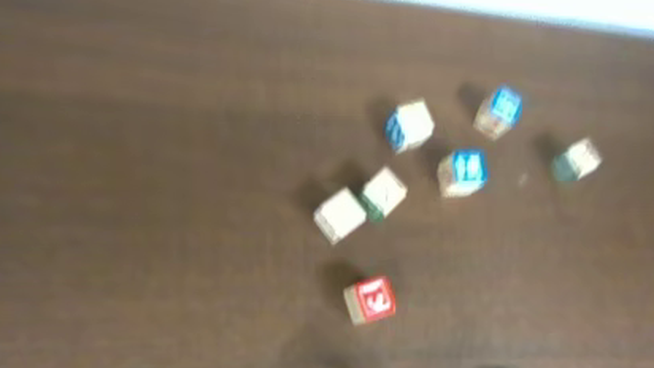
To be horizontally centred in the photo, the butterfly cube seen at [465, 165] would need to move left.
Considering only the image's vertical axis, the way the red-faced cube seen at [370, 299] lies from the butterfly cube seen at [465, 165] is down.
